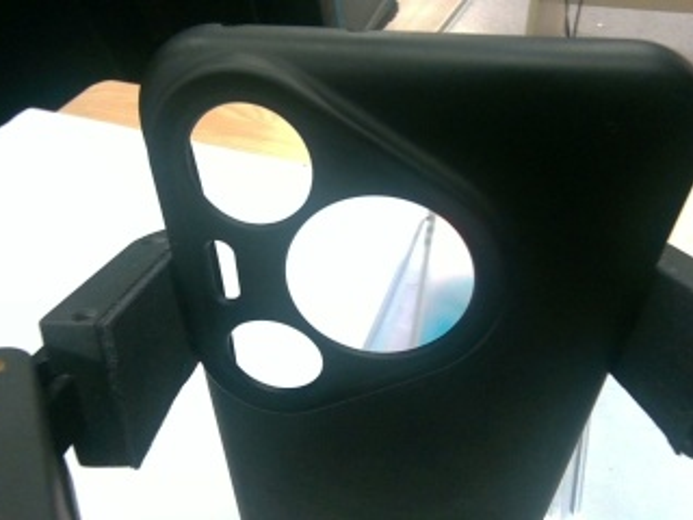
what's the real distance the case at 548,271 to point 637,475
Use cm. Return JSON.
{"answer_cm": 22.0}
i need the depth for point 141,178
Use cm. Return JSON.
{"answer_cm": 45.9}
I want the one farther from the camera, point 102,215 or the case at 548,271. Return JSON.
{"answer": "point 102,215"}
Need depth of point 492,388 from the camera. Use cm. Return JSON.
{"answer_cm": 8.3}
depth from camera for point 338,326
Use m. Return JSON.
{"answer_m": 0.318}
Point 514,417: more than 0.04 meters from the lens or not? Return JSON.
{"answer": true}
